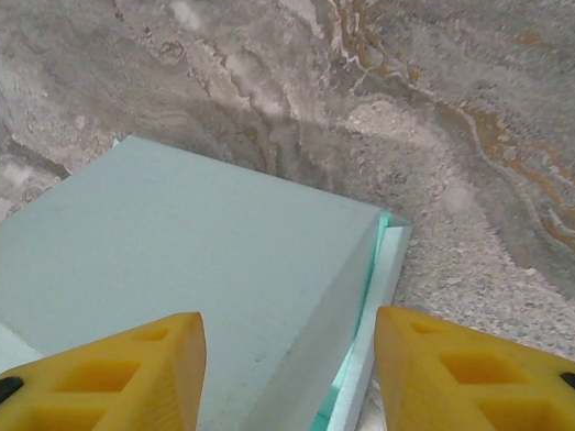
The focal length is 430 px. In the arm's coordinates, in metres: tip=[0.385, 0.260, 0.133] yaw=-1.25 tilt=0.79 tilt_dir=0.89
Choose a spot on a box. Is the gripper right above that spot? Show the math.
Box: at (174, 255)
Spot straight below the gripper: (410, 290)
Offset right in the picture ≈ -0.067 m
Offset up in the picture ≈ 0.017 m
Picture right, in the arm's axes = (cos(yaw), sin(yaw)) = (cos(-1.25), sin(-1.25)) = (0.315, -0.949)
Picture up, in the arm's axes = (-sin(yaw), cos(yaw)) = (0.949, 0.315)
Move = offset right · picture right + offset up · picture up = -0.067 · (0.315, -0.949) + 0.017 · (0.949, 0.315) = (-0.005, 0.069) m
New position = tip + move = (0.385, 0.260) + (-0.005, 0.069) = (0.380, 0.329) m
Length of the move = √((-0.005)² + 0.069²) = 0.069 m
Lined up (within 0.02 m)? 0.069 ≥ 0.02, so no
